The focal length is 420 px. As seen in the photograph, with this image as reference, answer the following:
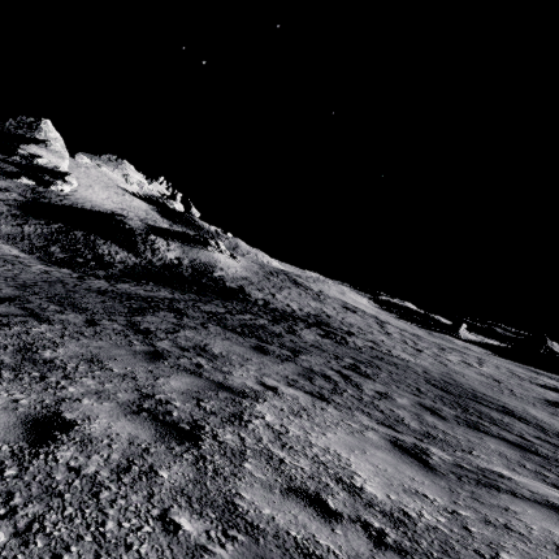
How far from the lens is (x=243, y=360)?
352 inches

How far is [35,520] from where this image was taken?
2.11m

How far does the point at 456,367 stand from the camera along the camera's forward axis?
69.1ft

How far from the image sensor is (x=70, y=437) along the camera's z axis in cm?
315

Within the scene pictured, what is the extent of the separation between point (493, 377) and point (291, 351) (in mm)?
14252

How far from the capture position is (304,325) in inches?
832

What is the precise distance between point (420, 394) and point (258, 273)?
34816 mm

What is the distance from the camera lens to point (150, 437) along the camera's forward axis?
3.51 m

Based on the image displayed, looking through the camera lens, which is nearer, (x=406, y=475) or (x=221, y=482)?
(x=221, y=482)

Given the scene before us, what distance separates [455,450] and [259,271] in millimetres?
41272

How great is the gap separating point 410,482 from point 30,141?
8416cm

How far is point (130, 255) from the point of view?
114ft

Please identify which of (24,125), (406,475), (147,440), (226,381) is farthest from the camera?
(24,125)

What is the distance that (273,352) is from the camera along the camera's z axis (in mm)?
10940

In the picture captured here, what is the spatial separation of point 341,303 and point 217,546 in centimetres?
4291

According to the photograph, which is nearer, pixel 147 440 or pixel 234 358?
pixel 147 440

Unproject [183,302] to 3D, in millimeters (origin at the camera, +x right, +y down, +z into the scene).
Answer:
(-4182, 923, 18357)

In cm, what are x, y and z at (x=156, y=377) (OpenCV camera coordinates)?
(-163, 127, 569)

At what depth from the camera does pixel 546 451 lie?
27.5 feet

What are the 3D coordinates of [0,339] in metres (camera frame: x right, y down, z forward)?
(-3.61, 0.76, 5.48)

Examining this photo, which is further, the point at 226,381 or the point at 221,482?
the point at 226,381

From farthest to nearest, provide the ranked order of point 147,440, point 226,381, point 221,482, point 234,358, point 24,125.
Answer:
point 24,125, point 234,358, point 226,381, point 147,440, point 221,482

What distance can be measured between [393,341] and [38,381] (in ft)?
75.4
